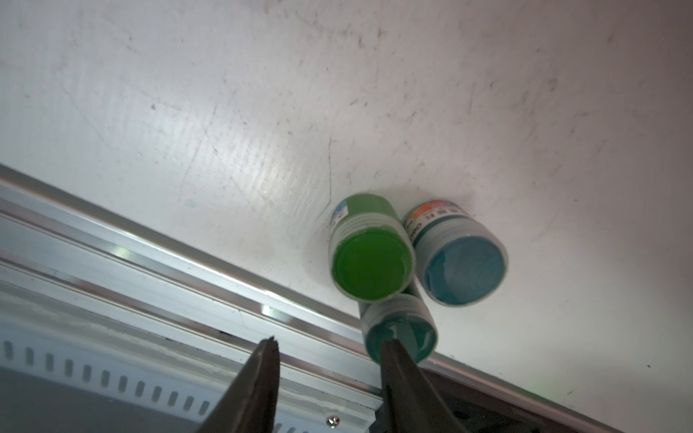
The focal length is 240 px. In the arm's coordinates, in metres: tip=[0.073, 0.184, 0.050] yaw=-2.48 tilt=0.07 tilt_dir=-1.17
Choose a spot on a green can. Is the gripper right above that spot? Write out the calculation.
Green can: at (371, 264)
Where the gripper would land: (335, 279)
Gap right in the picture: about 0.012 m
Gap up in the picture: about 0.032 m
Picture right, in the arm's axes = (cos(yaw), sin(yaw)) = (cos(-2.48), sin(-2.48)) = (-0.789, -0.614)
Picture up, in the arm's axes = (-sin(yaw), cos(yaw)) = (0.614, -0.789)
Move = gap right * picture right + gap up * picture up = 0.012 * (-0.789, -0.614) + 0.032 * (0.614, -0.789) = (0.010, -0.033) m
Target = tip + move = (0.073, 0.184) + (0.010, -0.033) = (0.083, 0.151) m
Length of the move = sqrt(0.010^2 + (-0.033)^2) = 0.034 m
Lined up (within 0.02 m)? 0.034 >= 0.02, so no
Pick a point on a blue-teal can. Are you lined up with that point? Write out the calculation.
Blue-teal can: at (462, 266)
Where the gripper would land: (335, 279)
Gap right in the picture: about 0.049 m
Gap up in the picture: about 0.030 m
Picture right, in the arm's axes = (cos(yaw), sin(yaw)) = (cos(-2.48), sin(-2.48)) = (-0.789, -0.614)
Picture up, in the arm's axes = (-sin(yaw), cos(yaw)) = (0.614, -0.789)
Move = gap right * picture right + gap up * picture up = 0.049 * (-0.789, -0.614) + 0.030 * (0.614, -0.789) = (-0.020, -0.054) m
Target = tip + move = (0.073, 0.184) + (-0.020, -0.054) = (0.053, 0.130) m
Length of the move = sqrt((-0.020)^2 + (-0.054)^2) = 0.058 m
Lined up (within 0.02 m)? 0.058 >= 0.02, so no
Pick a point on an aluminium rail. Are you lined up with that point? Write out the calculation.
Aluminium rail: at (150, 262)
Where the gripper would land: (335, 279)
Gap right in the picture: about -0.099 m
Gap up in the picture: about 0.011 m
Picture right, in the arm's axes = (cos(yaw), sin(yaw)) = (cos(-2.48), sin(-2.48)) = (-0.789, -0.614)
Picture up, in the arm's axes = (-sin(yaw), cos(yaw)) = (0.614, -0.789)
Move = gap right * picture right + gap up * picture up = -0.099 * (-0.789, -0.614) + 0.011 * (0.614, -0.789) = (0.085, 0.052) m
Target = tip + move = (0.073, 0.184) + (0.085, 0.052) = (0.158, 0.236) m
Length of the move = sqrt(0.085^2 + 0.052^2) = 0.100 m
Lined up (within 0.02 m)? 0.100 >= 0.02, so no
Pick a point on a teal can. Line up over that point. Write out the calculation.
Teal can: at (406, 324)
Where the gripper would land: (335, 279)
Gap right in the picture: about 0.029 m
Gap up in the picture: about 0.004 m
Picture right, in the arm's axes = (cos(yaw), sin(yaw)) = (cos(-2.48), sin(-2.48)) = (-0.789, -0.614)
Picture up, in the arm's axes = (-sin(yaw), cos(yaw)) = (0.614, -0.789)
Move = gap right * picture right + gap up * picture up = 0.029 * (-0.789, -0.614) + 0.004 * (0.614, -0.789) = (-0.020, -0.021) m
Target = tip + move = (0.073, 0.184) + (-0.020, -0.021) = (0.053, 0.163) m
Length of the move = sqrt((-0.020)^2 + (-0.021)^2) = 0.029 m
Lined up before moving (within 0.02 m)? 0.029 >= 0.02, so no
